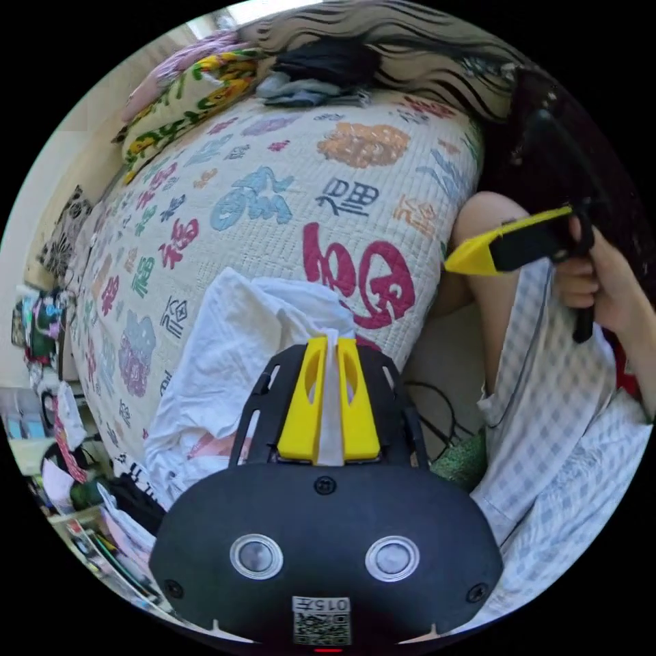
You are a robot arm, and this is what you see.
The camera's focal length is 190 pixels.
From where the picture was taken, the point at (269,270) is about 9.6 inches away.
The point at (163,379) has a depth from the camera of 10.8 inches.
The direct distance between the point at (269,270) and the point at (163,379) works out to 11.5 inches.
